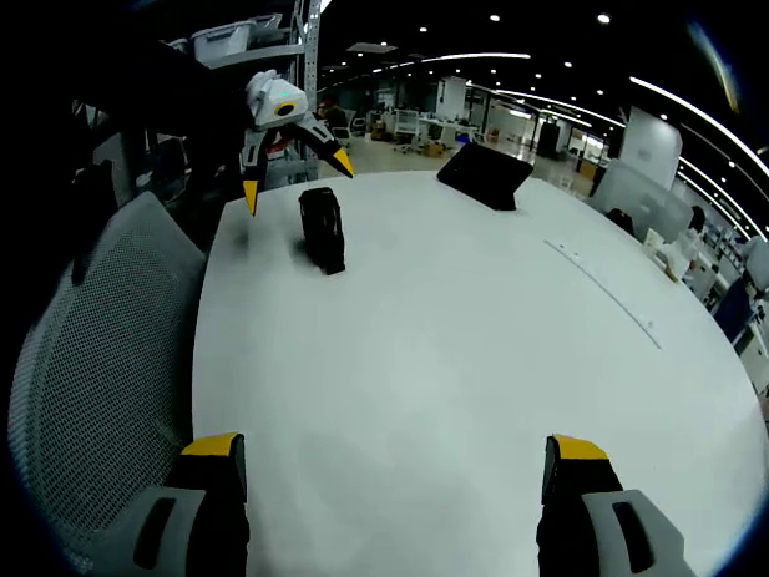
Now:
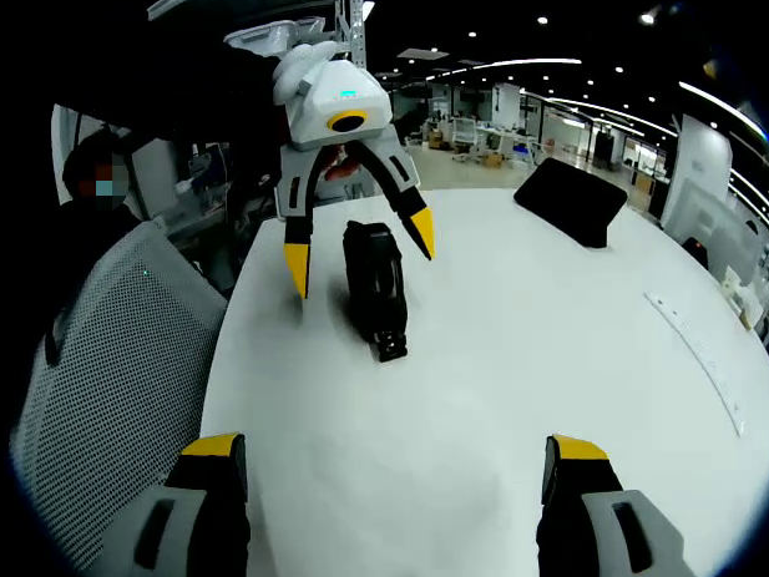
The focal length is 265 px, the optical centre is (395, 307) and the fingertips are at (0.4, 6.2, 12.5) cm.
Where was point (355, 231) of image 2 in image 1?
[308, 194]
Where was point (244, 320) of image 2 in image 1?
[221, 282]
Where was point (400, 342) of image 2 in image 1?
[340, 259]
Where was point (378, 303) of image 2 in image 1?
[324, 235]
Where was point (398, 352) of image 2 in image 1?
[339, 266]
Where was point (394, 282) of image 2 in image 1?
[335, 220]
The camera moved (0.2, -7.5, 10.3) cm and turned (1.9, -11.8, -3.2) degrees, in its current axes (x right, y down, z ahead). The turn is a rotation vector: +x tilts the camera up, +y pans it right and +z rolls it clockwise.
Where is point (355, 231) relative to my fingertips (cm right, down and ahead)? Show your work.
Same point in image 1: (308, 194)
Lens distortion: too large to triangulate
Depth by eye ≈ 21.8 cm
Right of the camera ≈ -3.4 cm
Down from the camera ≈ -6.5 cm
Offset = (right, down, depth) - fingertips = (-3.4, -6.5, 21.8) - (0.4, 6.2, 12.5) = (-3.8, -12.7, 9.3) cm
Is that point where the fingertips would close? no
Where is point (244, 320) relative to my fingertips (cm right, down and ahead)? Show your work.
Same point in image 1: (221, 282)
Lens distortion: too large to triangulate
Depth by eye ≈ 27.0 cm
Right of the camera ≈ -17.4 cm
Down from the camera ≈ 1.5 cm
Offset = (right, down, depth) - fingertips = (-17.4, 1.5, 27.0) - (0.4, 6.2, 12.5) = (-17.8, -4.7, 14.5) cm
Is that point where the fingertips would close? no
